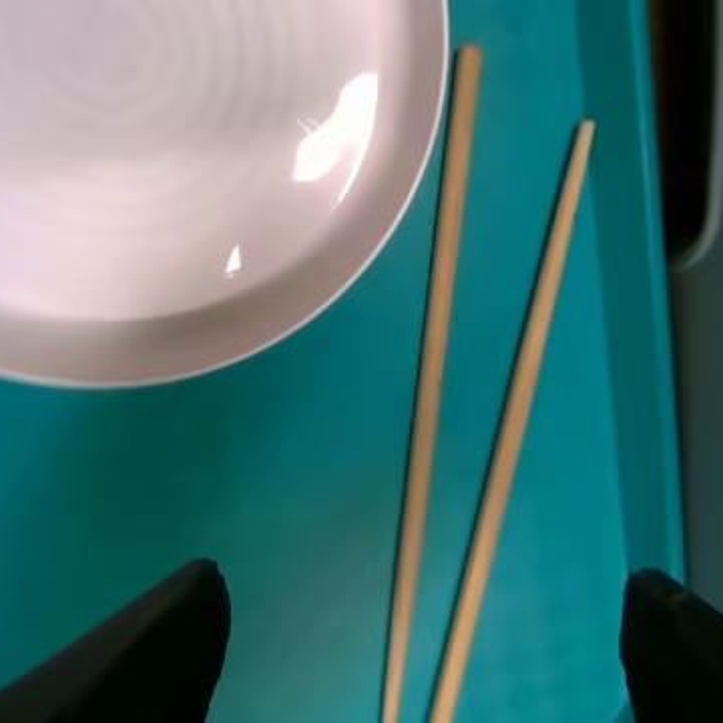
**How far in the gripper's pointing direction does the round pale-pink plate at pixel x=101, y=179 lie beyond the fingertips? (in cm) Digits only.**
11.8

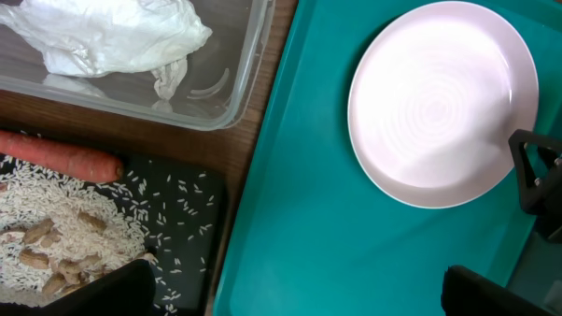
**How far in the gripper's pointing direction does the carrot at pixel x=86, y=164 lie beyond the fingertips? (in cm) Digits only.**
15.0

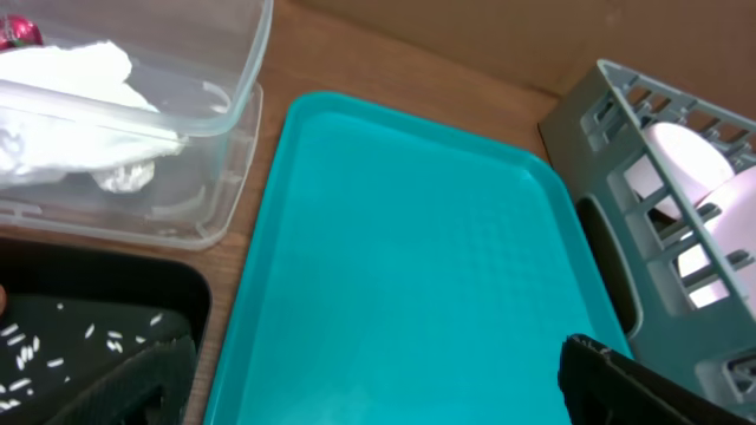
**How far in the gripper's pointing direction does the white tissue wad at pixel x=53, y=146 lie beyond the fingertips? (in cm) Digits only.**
14.8

